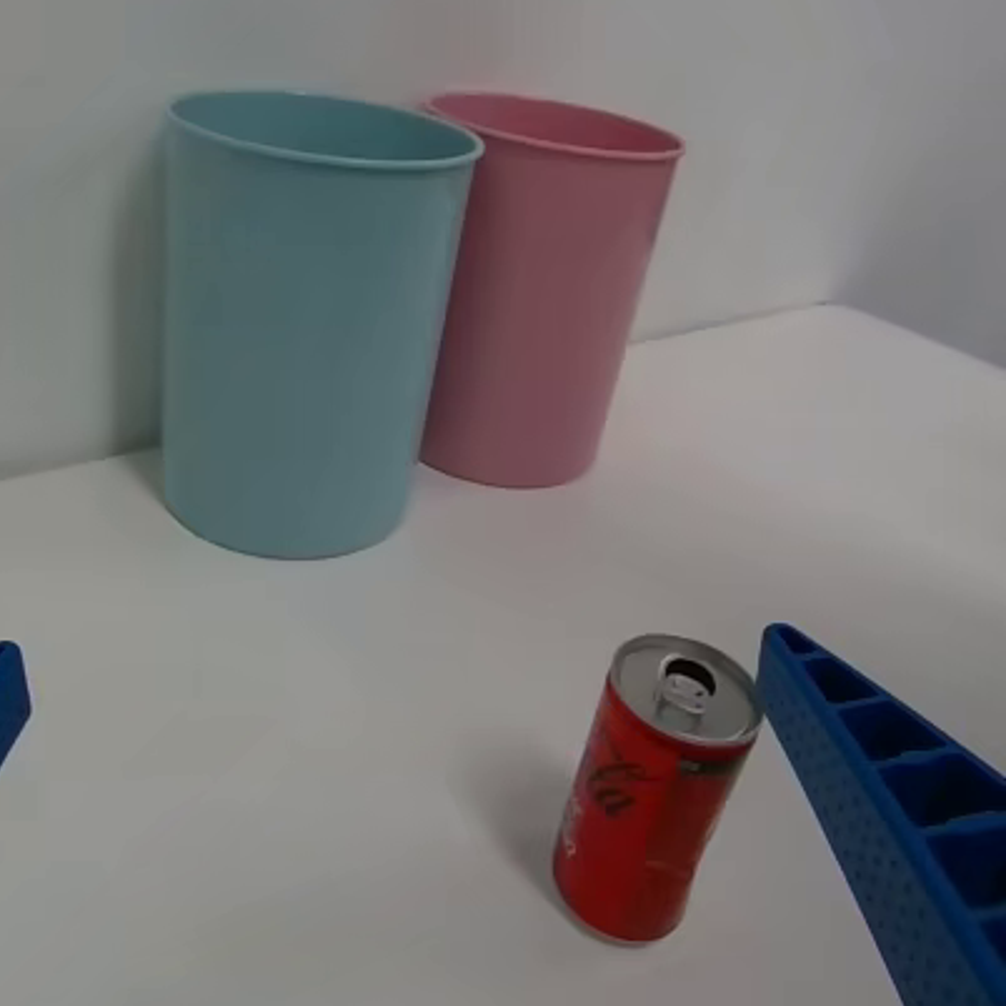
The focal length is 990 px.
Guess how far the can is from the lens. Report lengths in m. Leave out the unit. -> 0.320
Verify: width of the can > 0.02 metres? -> Yes
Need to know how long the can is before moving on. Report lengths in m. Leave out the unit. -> 0.110
